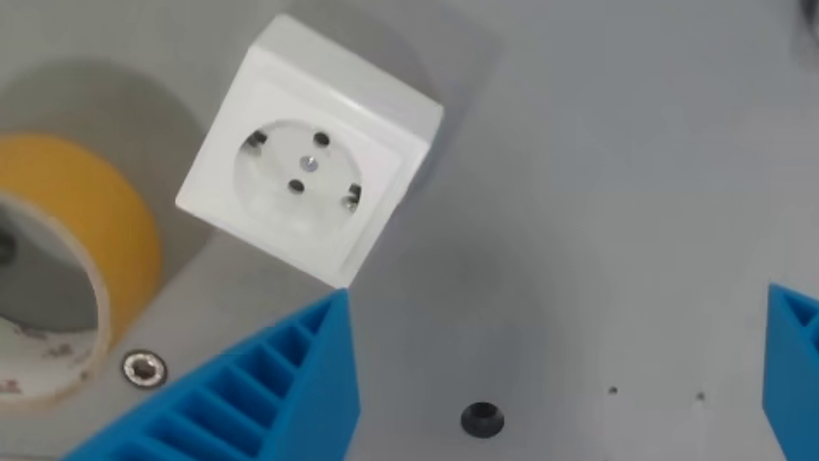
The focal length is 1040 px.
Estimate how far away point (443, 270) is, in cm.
39.8
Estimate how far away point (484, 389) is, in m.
0.42
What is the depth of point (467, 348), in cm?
41.3
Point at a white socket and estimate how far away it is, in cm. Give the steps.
Location: (319, 140)
Endpoints: (263, 248), (360, 56)
Span in the image = √((360 − 263)² + (248 − 56)²) = 215 px
Actual span ≈ 7.4 cm
Distance from the camera = focal length × actual span / span in the image = 1040 × 7.4 / 215 = 35.8 cm
